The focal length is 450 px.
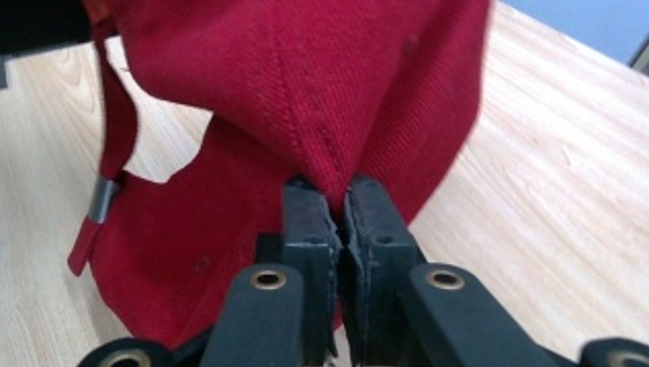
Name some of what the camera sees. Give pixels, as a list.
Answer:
- metal buckle (103, 201)

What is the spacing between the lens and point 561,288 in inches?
10.37

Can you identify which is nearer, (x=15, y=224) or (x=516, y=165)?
(x=15, y=224)

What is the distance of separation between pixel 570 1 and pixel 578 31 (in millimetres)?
90

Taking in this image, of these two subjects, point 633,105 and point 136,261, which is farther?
point 633,105

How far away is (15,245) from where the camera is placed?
0.232 meters

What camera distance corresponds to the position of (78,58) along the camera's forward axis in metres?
0.360

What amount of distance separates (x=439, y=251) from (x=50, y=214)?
23.1 centimetres

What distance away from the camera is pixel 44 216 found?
0.248m

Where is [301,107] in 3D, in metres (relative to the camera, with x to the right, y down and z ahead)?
(-0.005, -0.016, 0.092)

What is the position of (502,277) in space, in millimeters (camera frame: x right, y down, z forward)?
(101, 54, 262)

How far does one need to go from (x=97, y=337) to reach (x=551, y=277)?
0.814 feet

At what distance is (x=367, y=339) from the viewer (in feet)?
0.261

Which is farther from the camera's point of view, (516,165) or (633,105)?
(633,105)

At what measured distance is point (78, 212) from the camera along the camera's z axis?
253 millimetres

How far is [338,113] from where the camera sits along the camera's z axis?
0.308 feet

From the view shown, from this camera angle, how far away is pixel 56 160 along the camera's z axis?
0.913 feet

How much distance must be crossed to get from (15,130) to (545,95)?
16.72 inches
